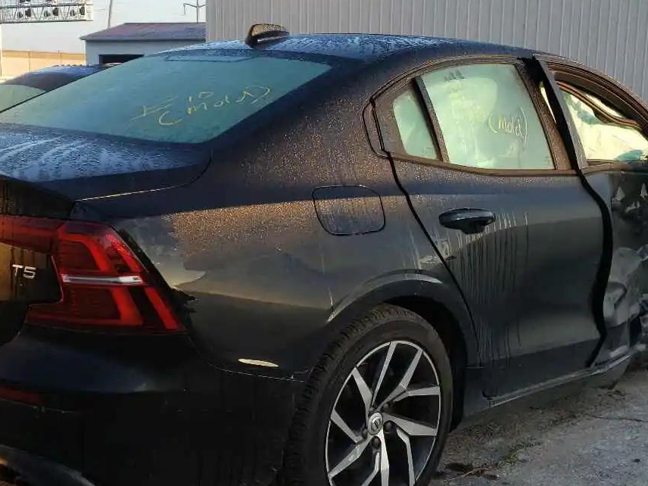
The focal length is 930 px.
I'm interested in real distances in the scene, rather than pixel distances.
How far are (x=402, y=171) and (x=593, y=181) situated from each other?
1.14 m

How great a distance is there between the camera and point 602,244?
12.4ft

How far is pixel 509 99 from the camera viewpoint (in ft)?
11.8

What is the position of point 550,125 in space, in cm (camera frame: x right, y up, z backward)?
(89, 46, -372)

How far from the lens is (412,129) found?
10.3 ft

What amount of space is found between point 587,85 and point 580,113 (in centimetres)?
16

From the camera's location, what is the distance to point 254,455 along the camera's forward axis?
8.43 ft

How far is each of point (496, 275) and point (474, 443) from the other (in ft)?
2.96

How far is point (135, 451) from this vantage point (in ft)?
7.76

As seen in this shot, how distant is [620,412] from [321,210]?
2.23 metres

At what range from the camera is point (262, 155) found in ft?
8.79

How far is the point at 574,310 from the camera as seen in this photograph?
366cm

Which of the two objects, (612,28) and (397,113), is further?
(612,28)

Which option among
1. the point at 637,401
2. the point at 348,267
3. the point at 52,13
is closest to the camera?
the point at 348,267

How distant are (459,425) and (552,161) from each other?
1.10 m

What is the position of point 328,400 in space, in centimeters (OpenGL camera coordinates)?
(1, -46, -270)

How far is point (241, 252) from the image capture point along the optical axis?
2500mm

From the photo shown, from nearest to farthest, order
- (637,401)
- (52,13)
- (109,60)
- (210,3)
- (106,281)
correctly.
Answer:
(106,281) → (637,401) → (109,60) → (210,3) → (52,13)

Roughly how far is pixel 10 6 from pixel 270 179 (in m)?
76.9

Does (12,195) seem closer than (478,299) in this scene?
Yes

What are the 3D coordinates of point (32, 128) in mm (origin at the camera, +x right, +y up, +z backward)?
(-981, 386, -3116)

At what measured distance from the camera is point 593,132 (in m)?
4.01

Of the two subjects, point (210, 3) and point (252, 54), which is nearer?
point (252, 54)
